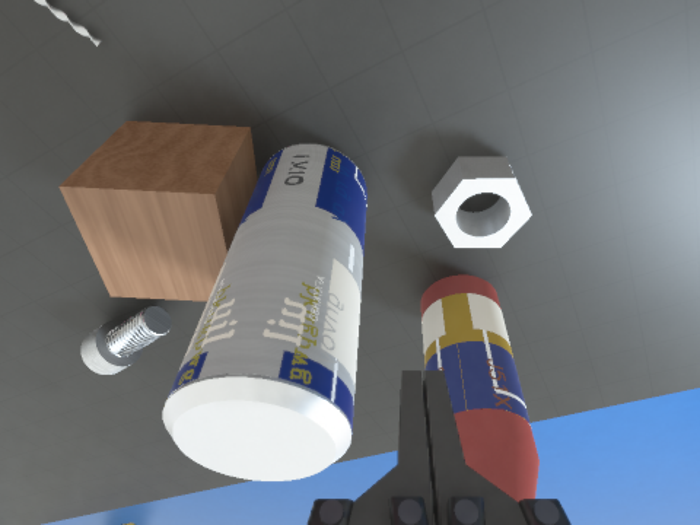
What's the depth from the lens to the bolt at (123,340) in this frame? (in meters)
Roughly 0.280 m
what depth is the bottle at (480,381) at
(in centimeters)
Roughly 20.5 cm
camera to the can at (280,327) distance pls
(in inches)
Roughly 5.0 in
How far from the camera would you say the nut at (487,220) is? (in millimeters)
Roughly 223 mm
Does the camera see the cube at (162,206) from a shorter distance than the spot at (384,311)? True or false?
True
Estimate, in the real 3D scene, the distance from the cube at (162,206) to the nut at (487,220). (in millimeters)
Roughly 147 mm
